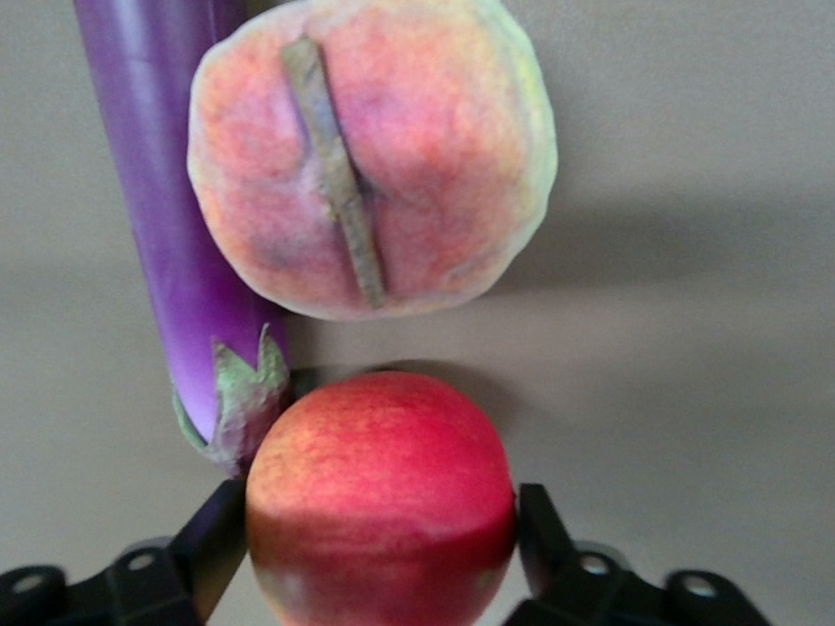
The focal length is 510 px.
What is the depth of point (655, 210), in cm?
14.8
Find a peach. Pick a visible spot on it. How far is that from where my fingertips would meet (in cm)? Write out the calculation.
Where the fingertips would meet: pixel (387, 498), depth ~ 16.4 cm
Peach: pixel (439, 97), depth ~ 8.4 cm
Ahead = object depth - fingertip depth = 8.4 - 16.4 = -8.0 cm
Right of the fingertips ~ 1.4 cm
Down from the fingertips ~ -9.6 cm
Distance = sqrt(ahead**2 + right**2 + down**2) = sqrt((-8.0)**2 + 1.4**2 + (-9.6)**2) = 12.6 cm
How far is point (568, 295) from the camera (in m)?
0.159
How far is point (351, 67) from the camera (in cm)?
8.4
